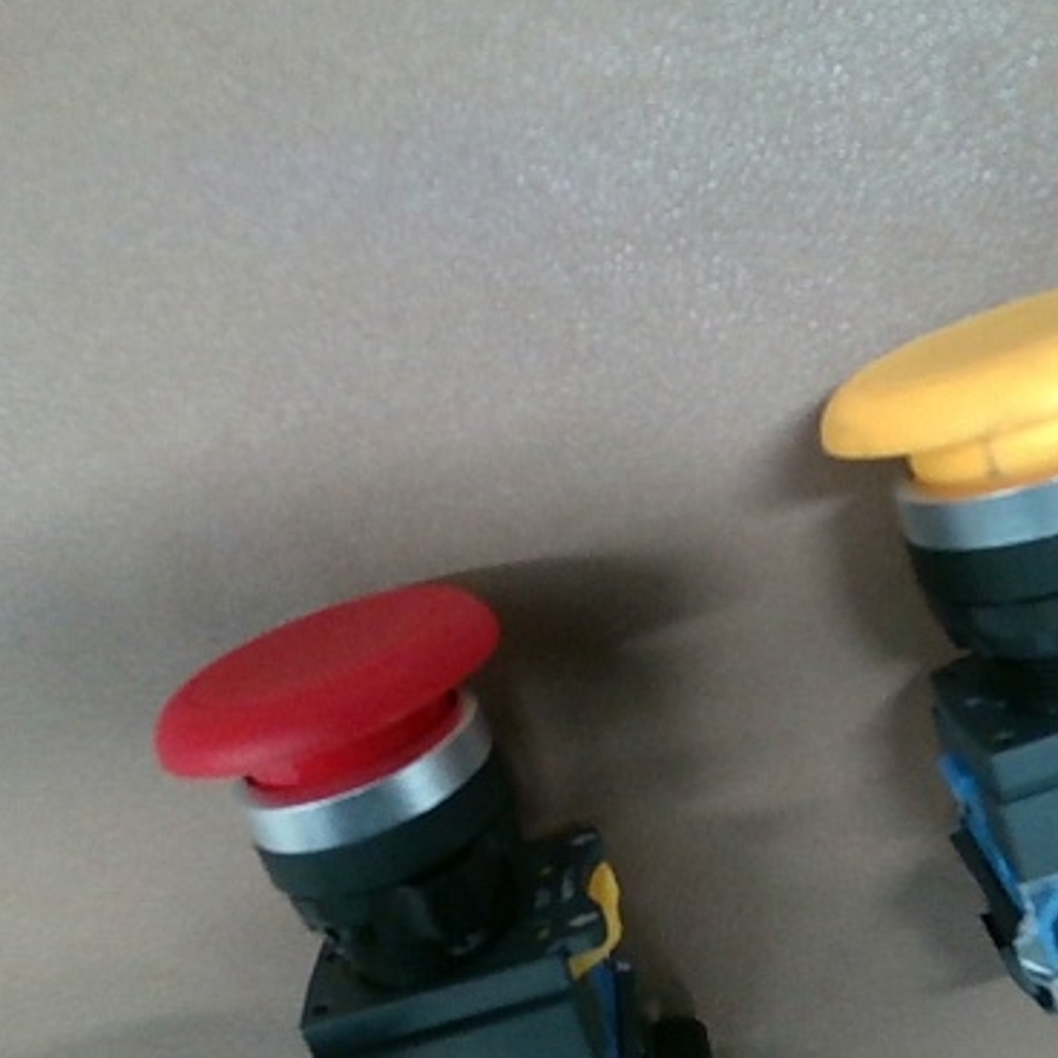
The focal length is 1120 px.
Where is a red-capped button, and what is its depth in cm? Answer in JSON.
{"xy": [340, 694], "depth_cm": 11.3}
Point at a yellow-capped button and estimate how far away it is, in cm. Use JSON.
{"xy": [1030, 386], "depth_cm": 9.8}
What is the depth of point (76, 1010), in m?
0.15
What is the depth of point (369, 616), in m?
0.13
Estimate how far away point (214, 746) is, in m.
0.11
